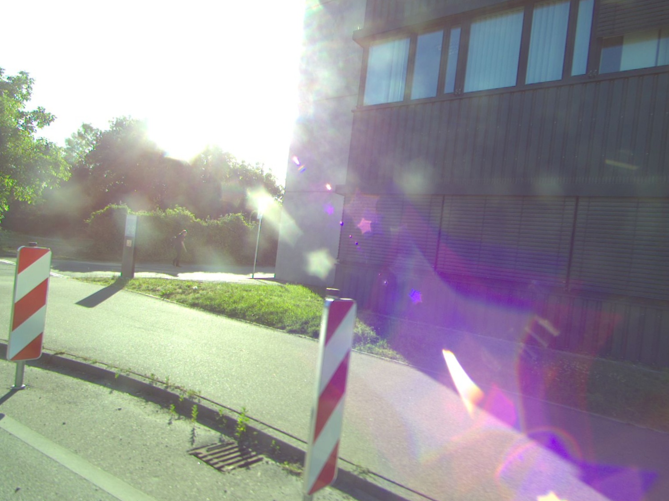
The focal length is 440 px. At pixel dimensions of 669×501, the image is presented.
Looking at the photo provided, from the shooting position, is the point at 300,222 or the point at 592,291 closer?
the point at 592,291

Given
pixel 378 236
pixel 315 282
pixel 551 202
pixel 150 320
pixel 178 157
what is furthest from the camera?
pixel 178 157

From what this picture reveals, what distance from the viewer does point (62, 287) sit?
11.5 m

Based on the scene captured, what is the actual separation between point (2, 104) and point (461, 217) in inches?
788

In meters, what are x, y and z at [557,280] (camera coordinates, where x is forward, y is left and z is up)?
(7.20, -3.81, -0.50)

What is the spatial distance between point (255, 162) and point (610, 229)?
159 feet

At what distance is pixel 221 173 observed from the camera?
59624 mm

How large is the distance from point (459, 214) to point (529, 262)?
5.38 ft

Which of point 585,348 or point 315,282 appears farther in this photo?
point 315,282

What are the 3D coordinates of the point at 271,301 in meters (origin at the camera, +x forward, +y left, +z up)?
(9.73, 1.37, -1.07)

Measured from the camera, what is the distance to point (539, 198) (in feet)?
24.7

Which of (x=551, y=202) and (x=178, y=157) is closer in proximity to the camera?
(x=551, y=202)

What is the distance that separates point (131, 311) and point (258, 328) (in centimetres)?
253

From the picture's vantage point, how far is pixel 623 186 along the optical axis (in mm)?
6668

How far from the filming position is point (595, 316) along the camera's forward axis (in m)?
6.89

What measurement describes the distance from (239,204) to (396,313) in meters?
39.2

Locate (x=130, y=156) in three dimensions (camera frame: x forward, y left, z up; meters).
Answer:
(56.89, 25.00, 11.05)

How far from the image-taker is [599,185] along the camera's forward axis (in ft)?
22.5

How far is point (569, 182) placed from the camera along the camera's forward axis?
7333mm

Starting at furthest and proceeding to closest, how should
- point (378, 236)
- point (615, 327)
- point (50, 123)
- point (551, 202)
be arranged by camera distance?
point (50, 123)
point (378, 236)
point (551, 202)
point (615, 327)

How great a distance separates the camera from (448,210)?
28.5 ft

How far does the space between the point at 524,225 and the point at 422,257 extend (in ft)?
6.96

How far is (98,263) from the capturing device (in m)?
20.9
